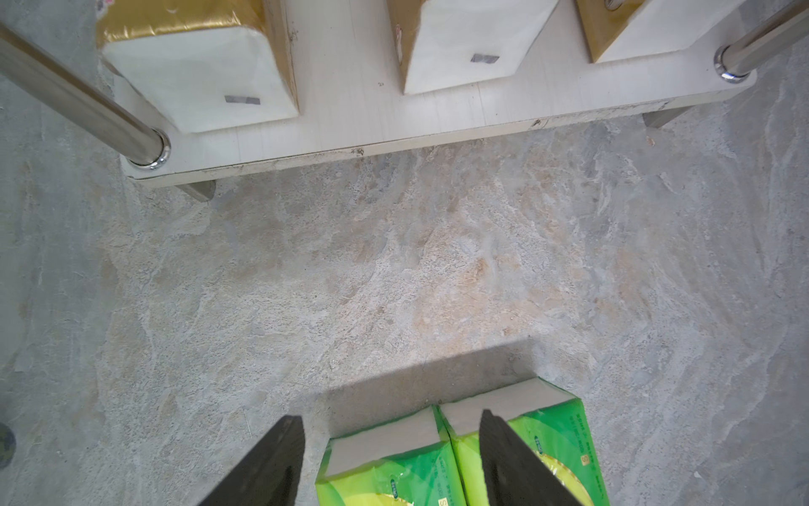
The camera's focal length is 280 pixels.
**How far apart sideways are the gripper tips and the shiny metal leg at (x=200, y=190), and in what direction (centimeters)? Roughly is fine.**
Left: 17 cm

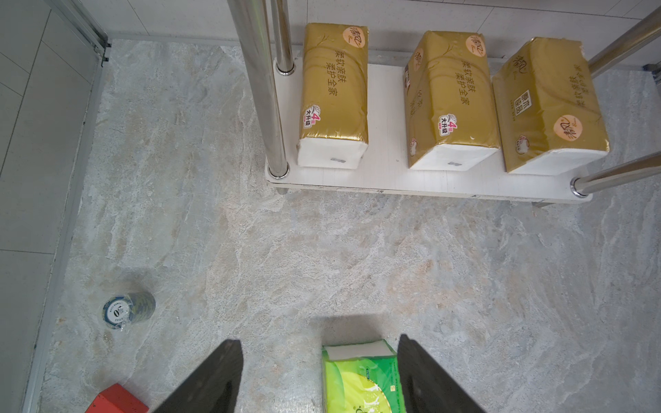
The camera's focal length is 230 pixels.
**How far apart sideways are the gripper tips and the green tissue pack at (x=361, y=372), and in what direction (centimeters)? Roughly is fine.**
Right: 5 cm

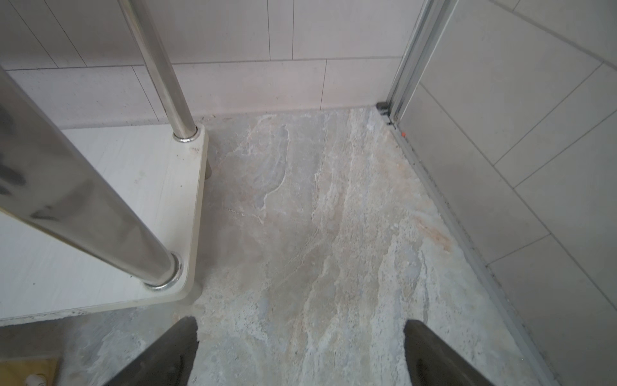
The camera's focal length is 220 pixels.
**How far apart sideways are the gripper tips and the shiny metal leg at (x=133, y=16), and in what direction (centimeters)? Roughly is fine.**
Left: 13 cm

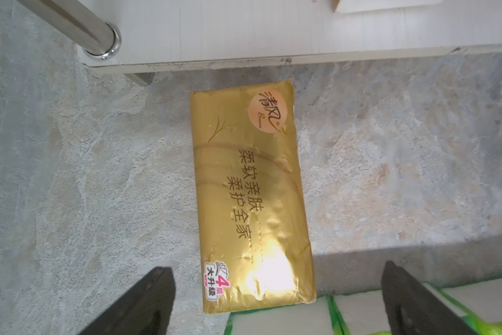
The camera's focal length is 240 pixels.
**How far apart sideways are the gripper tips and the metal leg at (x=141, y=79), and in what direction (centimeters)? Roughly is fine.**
Left: 14 cm

